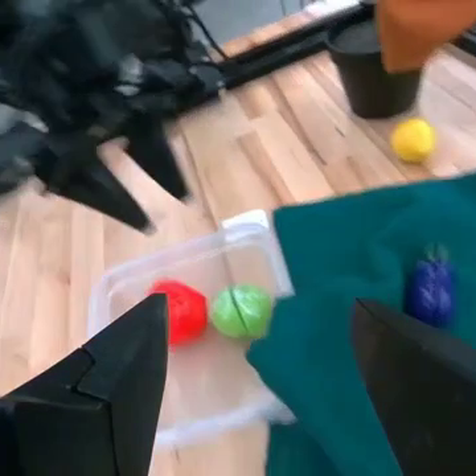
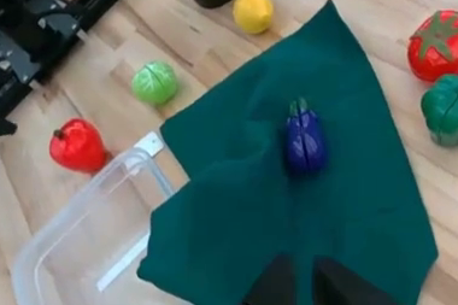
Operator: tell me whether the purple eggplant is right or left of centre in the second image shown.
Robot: right
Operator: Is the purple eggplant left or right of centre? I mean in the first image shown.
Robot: right
